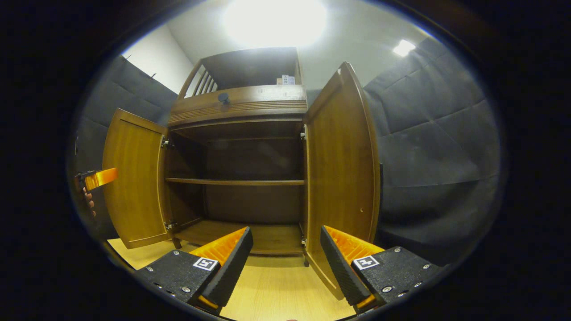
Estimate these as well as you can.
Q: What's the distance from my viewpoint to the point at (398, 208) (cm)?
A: Depth: 59.1 cm.
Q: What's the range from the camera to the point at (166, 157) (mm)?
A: Maybe 365 mm.
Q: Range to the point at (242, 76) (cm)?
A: The depth is 71.0 cm.
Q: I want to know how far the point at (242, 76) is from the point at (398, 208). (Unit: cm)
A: Roughly 129.6 cm in a straight line.
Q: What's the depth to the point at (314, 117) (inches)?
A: 12.5 in, roughly.
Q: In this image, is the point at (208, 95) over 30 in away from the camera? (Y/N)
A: N.
